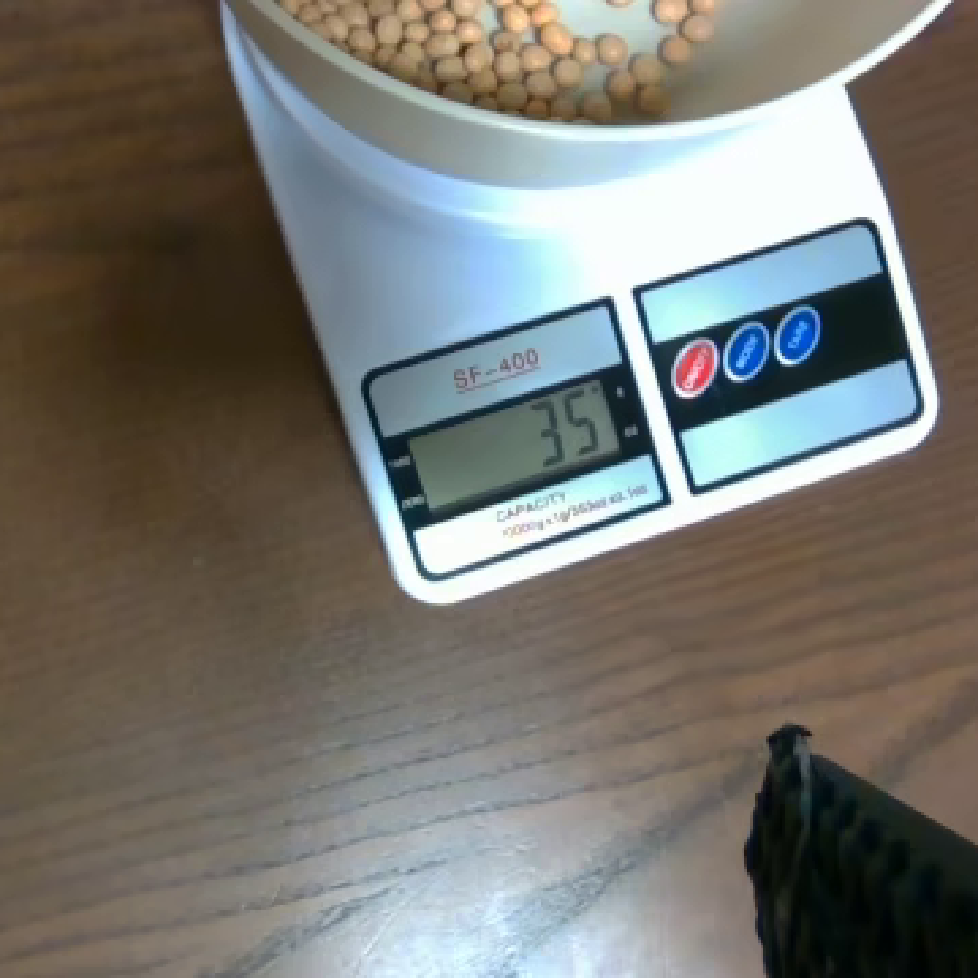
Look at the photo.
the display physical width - 0.020 m
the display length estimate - 0.051 m
